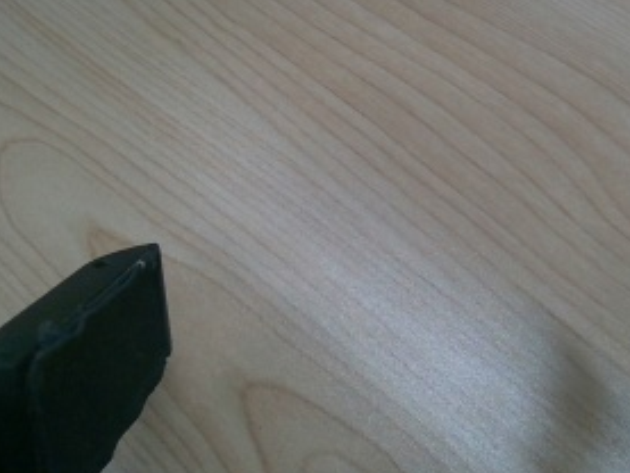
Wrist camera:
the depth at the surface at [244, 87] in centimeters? Roughly 15.1 centimeters.
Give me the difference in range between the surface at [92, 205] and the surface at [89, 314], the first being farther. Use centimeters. Depth difference is 6.6 centimeters.
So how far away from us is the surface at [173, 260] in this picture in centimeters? I'd say 12.6 centimeters.
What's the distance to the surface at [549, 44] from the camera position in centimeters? Looks like 15.1 centimeters.
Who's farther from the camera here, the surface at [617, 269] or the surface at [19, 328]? The surface at [617, 269] is further away.
